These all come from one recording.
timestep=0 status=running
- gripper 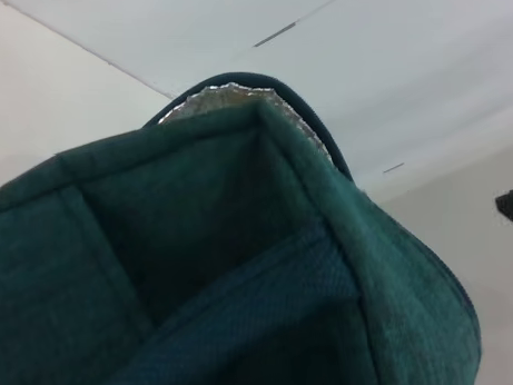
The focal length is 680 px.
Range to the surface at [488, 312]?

154.6 centimetres.

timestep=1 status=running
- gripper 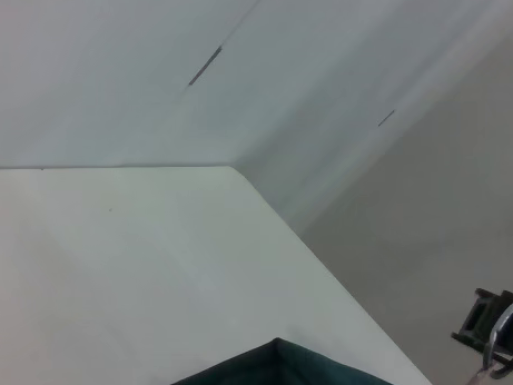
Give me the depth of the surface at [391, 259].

155.7 centimetres.

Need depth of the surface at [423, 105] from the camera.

137.2 centimetres.

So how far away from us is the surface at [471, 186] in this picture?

148.9 centimetres.

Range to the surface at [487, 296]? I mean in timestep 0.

154.4 centimetres.

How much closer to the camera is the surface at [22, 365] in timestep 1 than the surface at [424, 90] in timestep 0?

58.6 centimetres.

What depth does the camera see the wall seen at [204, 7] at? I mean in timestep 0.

57.0 centimetres.

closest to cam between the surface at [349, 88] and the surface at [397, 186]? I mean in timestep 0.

The surface at [349, 88].

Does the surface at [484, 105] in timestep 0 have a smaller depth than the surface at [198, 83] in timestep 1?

No.

